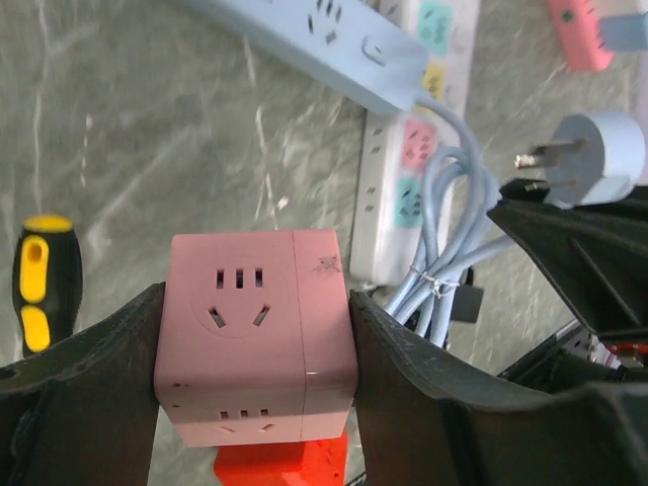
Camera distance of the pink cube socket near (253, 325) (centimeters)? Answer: 12.8 cm
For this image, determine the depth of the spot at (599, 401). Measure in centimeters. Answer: 4.0 cm
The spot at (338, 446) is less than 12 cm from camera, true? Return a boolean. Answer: false
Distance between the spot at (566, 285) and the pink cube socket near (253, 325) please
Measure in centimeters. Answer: 16.9 cm
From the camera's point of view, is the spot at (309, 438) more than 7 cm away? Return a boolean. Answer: true
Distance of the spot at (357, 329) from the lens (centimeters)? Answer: 12.9 cm
